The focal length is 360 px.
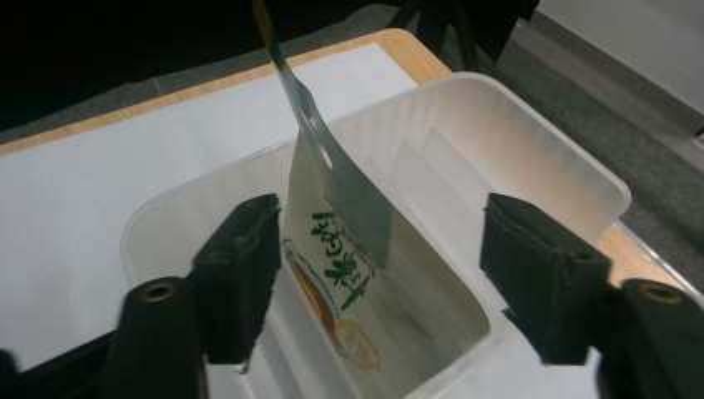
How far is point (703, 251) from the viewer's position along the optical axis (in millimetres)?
992

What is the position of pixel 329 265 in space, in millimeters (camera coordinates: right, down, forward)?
(-10, 31, 169)

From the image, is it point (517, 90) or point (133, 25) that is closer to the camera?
point (133, 25)

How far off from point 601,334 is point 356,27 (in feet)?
4.95

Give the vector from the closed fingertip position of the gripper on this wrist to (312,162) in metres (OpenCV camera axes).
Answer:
(-0.026, -0.023, 0.048)

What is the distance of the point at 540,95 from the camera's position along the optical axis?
130.8 cm

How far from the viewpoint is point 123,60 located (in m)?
1.05

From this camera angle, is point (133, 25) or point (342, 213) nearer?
point (342, 213)

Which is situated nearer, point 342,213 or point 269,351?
point 342,213

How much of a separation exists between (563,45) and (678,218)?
76.8cm

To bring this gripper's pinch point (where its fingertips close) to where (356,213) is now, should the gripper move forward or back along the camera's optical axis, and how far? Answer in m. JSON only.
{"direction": "forward", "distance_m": 0.028}

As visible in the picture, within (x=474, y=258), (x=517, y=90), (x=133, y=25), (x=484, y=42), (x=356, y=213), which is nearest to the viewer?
(x=356, y=213)

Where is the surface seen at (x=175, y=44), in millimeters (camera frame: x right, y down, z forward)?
(-535, -471, 1089)

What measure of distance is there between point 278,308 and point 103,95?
1264mm

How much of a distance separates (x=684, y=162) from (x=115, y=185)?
5.062ft

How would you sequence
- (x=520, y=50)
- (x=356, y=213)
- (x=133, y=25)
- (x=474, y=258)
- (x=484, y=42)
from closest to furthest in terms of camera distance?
1. (x=356, y=213)
2. (x=474, y=258)
3. (x=133, y=25)
4. (x=484, y=42)
5. (x=520, y=50)

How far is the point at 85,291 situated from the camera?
241 mm

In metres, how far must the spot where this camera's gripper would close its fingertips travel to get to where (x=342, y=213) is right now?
0.04

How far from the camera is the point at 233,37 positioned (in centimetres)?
117.0

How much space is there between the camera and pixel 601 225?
0.20 metres

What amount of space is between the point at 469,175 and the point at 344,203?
12.5 centimetres

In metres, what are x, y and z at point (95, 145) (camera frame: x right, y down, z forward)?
(-0.222, -0.046, 0.311)

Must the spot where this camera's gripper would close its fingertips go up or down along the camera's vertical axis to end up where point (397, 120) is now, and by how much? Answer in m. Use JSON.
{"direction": "up", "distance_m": 0.057}

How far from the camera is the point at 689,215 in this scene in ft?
3.46

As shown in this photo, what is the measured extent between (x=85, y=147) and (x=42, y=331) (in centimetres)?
15.7

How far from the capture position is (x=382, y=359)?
0.15m

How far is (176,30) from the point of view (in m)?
1.06
